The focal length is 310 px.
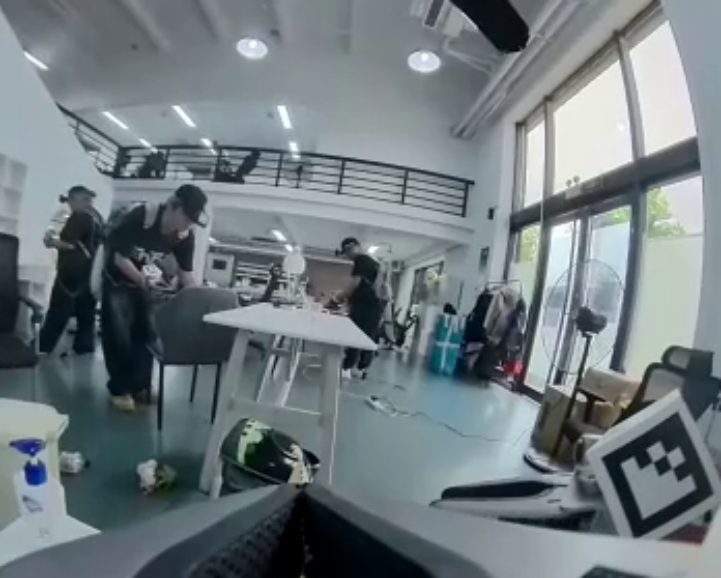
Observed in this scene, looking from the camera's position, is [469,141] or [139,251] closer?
[139,251]

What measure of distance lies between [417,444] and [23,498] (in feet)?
6.855

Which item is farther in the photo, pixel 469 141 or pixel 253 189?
pixel 469 141

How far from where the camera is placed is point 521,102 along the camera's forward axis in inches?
184.34

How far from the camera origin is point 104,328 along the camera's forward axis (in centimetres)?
140.2

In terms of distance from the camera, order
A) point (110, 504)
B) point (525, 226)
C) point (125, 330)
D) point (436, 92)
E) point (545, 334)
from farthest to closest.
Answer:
point (436, 92), point (525, 226), point (545, 334), point (125, 330), point (110, 504)

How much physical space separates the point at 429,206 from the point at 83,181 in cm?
567.9

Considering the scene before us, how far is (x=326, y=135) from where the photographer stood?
5812mm

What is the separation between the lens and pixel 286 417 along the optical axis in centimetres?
104.1

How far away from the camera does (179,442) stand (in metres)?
1.272

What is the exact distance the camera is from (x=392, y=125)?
5884 millimetres

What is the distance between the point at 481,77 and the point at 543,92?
56.85 inches

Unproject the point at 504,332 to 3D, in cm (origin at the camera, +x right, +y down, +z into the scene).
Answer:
(196.8, 55.0, 419.7)

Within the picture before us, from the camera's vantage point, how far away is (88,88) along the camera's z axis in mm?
4822

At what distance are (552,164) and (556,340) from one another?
2.475 m

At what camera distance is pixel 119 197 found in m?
4.957

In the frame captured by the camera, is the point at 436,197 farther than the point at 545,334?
Yes

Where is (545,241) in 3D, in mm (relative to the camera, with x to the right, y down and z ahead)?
(2566, -692, 4225)

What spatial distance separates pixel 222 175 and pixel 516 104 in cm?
531.9

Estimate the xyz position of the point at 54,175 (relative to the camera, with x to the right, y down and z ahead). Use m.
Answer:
(-3.520, -1.541, 2.600)

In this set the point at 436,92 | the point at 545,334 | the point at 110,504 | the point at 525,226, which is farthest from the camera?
the point at 436,92

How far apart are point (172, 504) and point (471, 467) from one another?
1.691m

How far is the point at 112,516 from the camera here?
2.173 ft
